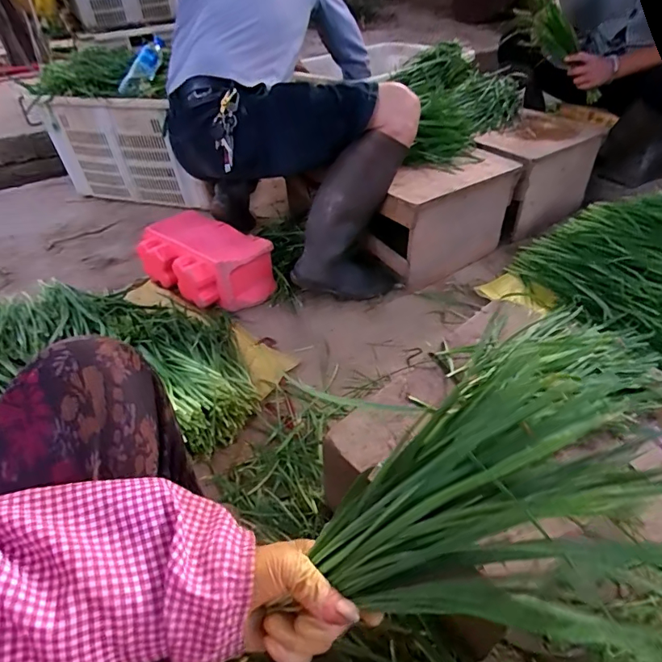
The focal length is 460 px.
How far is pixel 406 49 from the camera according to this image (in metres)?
1.92

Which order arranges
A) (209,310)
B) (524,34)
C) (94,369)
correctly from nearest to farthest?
1. (94,369)
2. (209,310)
3. (524,34)

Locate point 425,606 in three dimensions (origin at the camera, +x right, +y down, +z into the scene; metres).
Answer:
(0.063, 0.183, 0.304)

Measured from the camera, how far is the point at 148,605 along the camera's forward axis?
0.972 feet

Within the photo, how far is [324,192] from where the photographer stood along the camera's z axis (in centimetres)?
104.8

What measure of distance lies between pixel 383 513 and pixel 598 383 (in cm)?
45.7

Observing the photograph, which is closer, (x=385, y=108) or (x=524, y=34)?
(x=385, y=108)

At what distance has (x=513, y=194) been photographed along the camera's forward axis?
122.4 cm

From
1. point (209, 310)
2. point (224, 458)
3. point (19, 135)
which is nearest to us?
point (224, 458)

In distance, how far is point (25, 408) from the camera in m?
0.35

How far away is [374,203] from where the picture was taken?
1.05 metres

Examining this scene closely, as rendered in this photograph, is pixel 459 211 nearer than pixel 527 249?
Yes

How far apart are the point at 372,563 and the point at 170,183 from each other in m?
1.43

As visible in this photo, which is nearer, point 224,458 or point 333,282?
point 224,458

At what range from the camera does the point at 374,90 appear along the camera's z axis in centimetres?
97.9

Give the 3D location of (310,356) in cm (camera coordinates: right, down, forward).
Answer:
(-4.5, 5.5, 99.4)

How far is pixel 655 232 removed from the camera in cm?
110.8

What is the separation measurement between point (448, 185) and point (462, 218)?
0.09 meters

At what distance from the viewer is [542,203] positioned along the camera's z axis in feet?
4.27

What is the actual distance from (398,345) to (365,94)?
0.54 m

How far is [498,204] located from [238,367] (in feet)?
2.49

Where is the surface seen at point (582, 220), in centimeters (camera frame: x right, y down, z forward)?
(67.4, -29.5, 122.5)

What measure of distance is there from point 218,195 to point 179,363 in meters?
0.63
